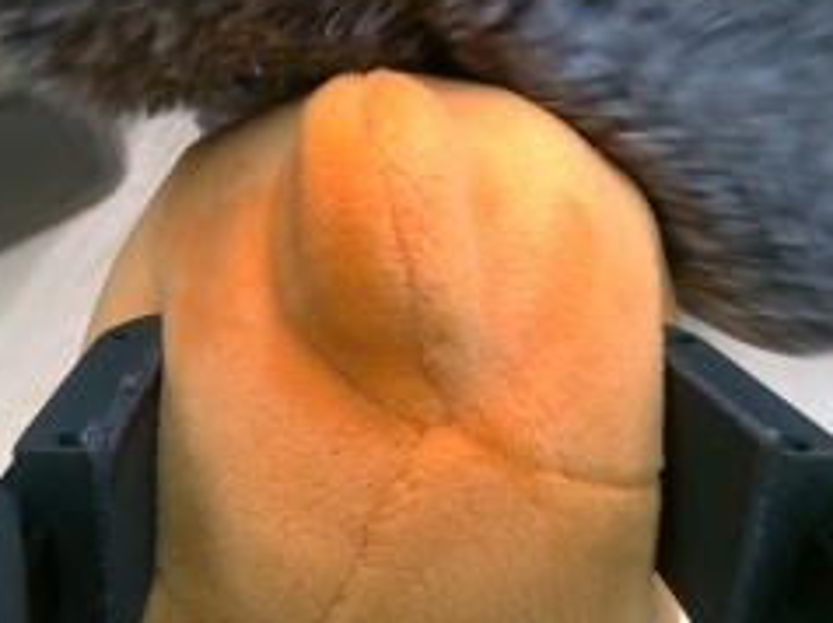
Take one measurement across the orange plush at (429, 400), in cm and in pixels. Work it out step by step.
Real size ≈ 5.3 cm
Edges: (162, 400), (659, 400)
Apparent size = 659 − 162 = 497 px
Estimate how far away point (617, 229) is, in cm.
8.0
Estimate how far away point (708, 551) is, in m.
0.075
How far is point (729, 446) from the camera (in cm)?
7.2
